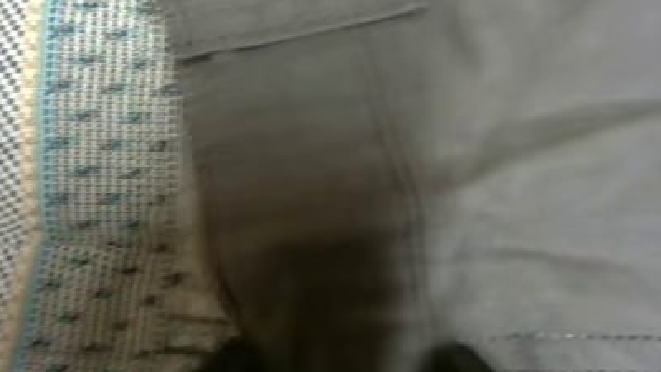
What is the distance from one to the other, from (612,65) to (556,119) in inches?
0.71

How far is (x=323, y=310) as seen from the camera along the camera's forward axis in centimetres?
10.2

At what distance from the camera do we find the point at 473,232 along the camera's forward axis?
103 mm

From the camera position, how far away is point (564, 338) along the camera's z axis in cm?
10.4

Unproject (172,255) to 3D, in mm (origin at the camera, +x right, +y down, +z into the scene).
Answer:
(-30, 13, 105)

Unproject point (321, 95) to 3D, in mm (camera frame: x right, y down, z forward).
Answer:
(-2, -18, 104)

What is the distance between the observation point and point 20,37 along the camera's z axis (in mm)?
108

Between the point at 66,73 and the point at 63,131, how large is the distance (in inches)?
0.45

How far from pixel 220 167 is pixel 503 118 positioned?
5.6cm

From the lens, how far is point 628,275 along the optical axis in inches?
4.14

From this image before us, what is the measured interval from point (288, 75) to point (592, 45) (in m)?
0.063

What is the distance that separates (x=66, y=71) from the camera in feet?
0.353

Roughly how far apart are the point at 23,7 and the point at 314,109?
0.062 m

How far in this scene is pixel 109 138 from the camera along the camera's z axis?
0.353 feet

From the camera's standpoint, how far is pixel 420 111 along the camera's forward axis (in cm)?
10.4

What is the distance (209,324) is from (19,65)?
64 millimetres

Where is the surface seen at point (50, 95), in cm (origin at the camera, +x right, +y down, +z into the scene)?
(-5.5, -1.8, 10.7)

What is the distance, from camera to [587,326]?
0.105m
